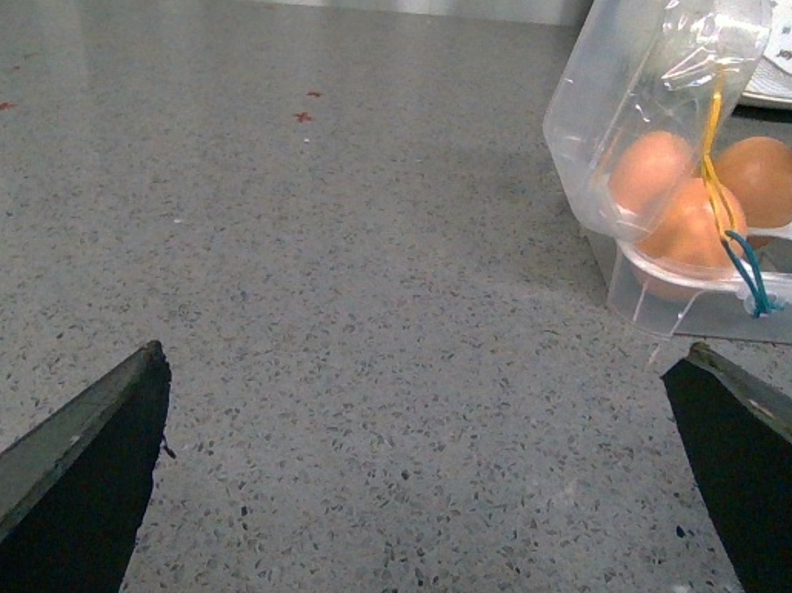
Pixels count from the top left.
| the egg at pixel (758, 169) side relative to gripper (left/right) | right |
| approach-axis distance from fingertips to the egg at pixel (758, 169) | 6.9 inches |
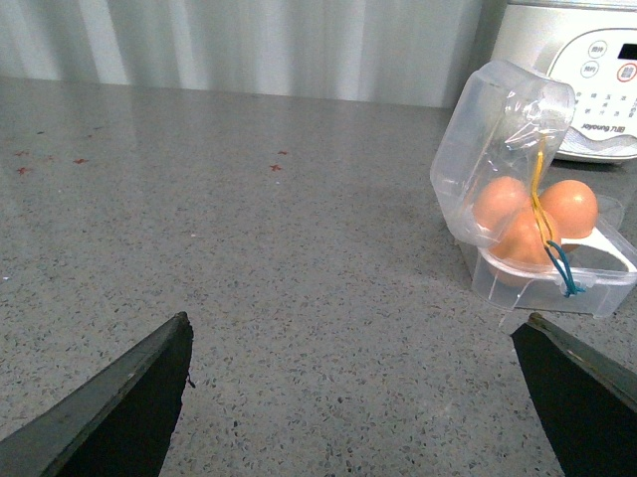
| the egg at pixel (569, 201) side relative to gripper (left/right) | right |
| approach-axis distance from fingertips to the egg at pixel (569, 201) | 6.8 inches |
